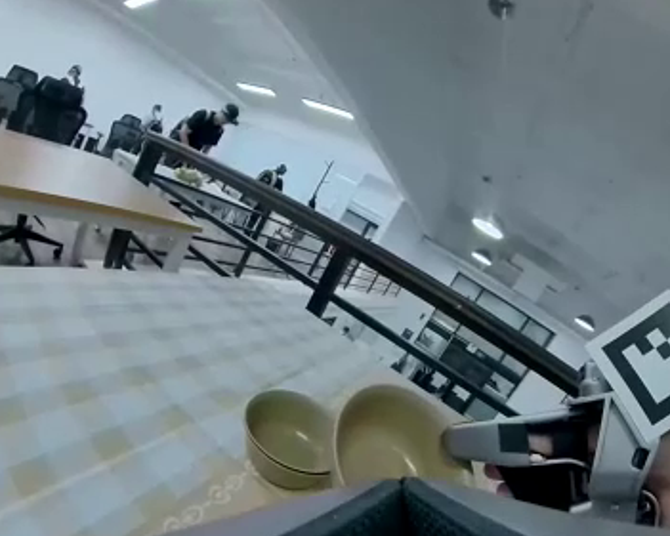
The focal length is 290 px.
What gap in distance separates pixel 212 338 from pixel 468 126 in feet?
13.902

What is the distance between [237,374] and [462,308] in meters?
0.692

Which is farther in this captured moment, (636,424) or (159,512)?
(159,512)

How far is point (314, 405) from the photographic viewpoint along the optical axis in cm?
32.0

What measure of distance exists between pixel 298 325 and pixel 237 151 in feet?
19.923

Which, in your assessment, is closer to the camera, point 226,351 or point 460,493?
point 460,493

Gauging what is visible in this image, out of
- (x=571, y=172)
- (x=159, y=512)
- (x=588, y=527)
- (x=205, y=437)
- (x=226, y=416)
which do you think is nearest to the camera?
(x=588, y=527)

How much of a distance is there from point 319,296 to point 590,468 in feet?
3.278

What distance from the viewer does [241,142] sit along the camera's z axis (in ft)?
19.488

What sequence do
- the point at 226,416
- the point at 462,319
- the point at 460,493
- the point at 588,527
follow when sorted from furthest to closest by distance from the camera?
1. the point at 462,319
2. the point at 226,416
3. the point at 460,493
4. the point at 588,527

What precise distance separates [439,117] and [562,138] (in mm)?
1493

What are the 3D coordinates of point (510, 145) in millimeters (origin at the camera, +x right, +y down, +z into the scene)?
(2234, -1760, 3431)

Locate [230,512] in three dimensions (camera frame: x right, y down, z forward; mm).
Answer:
(-101, 197, 189)

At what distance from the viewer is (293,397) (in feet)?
1.047

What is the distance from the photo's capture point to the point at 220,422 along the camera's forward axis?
29.1 centimetres

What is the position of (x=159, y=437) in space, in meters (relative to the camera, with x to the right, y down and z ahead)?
(-0.176, 0.149, 0.234)

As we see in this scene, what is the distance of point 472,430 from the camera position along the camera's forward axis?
0.526ft

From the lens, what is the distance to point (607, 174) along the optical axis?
254.8 cm

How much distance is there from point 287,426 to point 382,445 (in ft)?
0.503

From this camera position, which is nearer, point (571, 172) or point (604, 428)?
point (604, 428)

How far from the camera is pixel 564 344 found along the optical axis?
4.780 metres

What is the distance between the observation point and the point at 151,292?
0.489 m

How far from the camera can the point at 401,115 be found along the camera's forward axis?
3317 millimetres
